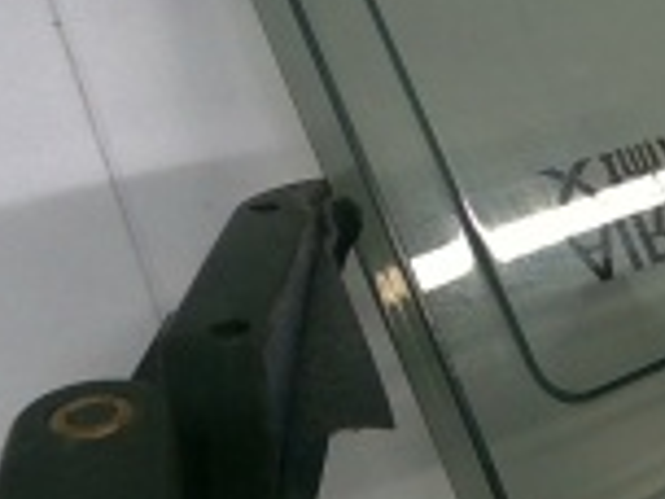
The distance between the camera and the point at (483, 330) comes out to 12.0 centimeters.
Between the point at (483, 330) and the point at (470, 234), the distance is 1.3 centimeters.
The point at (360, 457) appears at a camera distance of 11.6 centimeters.
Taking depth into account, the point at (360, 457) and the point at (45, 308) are 4.1 centimeters apart.
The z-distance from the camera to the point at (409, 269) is 10.9 centimeters.
